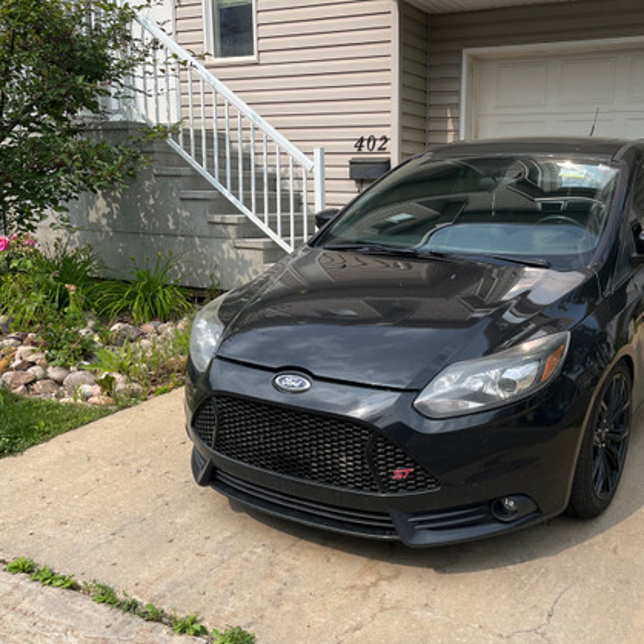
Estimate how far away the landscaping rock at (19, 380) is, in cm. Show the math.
Edge pixels: (4, 385), (31, 373)
True size ~ 19.0 cm
Apparent size = sqrt((31 - 4)**2 + (385 - 373)**2) = 30 px
Focal length ~ 740 px
Depth = focal length * true size / apparent size = 740 * 19.0 / 30 = 468.7 cm
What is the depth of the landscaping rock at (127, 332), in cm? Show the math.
Edge pixels: (109, 334), (141, 334)
True size ~ 23.3 cm
Apparent size = 141 - 109 = 32 px
Depth = focal length * true size / apparent size = 740 * 23.3 / 32 = 538.8 cm
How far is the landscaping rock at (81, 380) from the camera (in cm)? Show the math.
Edge pixels: (63, 382), (96, 375)
True size ~ 22.0 cm
Apparent size = sqrt((96 - 63)**2 + (382 - 375)**2) = 34 px
Depth = focal length * true size / apparent size = 740 * 22.0 / 34 = 478.8 cm
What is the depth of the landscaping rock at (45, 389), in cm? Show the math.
Edge pixels: (32, 386), (58, 391)
True size ~ 17.3 cm
Apparent size = sqrt((58 - 32)**2 + (391 - 386)**2) = 26 px
Depth = focal length * true size / apparent size = 740 * 17.3 / 26 = 492.4 cm
